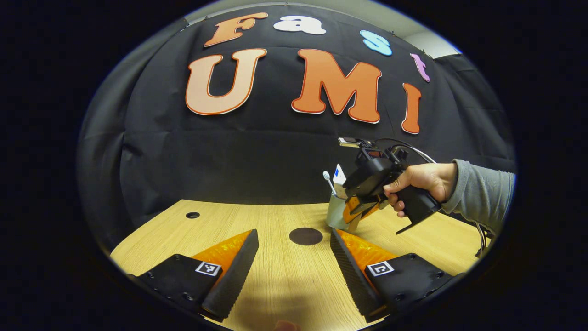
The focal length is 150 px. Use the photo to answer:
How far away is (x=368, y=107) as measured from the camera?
48.7cm

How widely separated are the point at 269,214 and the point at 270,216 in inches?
0.46

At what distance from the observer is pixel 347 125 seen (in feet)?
1.671

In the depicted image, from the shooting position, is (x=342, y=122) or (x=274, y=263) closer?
(x=274, y=263)

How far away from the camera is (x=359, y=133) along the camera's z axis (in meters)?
0.525

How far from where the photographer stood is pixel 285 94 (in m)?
0.439

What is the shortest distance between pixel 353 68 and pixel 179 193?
3.127 ft

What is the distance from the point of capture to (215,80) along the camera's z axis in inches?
14.98

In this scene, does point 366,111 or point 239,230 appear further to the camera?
point 366,111

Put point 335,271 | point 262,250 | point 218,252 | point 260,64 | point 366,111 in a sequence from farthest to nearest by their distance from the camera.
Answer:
point 366,111 > point 260,64 > point 262,250 > point 335,271 > point 218,252

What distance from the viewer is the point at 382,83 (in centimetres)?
45.4

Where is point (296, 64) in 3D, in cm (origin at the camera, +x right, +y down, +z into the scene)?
(1.1, -42.6, 40.2)

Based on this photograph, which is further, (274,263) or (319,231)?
(319,231)

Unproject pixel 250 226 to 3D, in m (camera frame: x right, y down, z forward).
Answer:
(-0.140, 0.213, 0.425)

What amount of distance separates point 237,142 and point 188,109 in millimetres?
262

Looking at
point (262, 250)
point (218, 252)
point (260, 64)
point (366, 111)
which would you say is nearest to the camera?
point (218, 252)

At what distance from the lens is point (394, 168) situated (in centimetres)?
21.6

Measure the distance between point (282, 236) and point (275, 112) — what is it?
447mm

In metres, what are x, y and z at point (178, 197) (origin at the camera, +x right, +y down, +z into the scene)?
(-0.527, 0.152, 0.506)

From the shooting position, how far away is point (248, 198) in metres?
0.561

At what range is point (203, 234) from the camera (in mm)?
337

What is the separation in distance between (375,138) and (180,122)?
798 mm

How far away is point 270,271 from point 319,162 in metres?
0.438
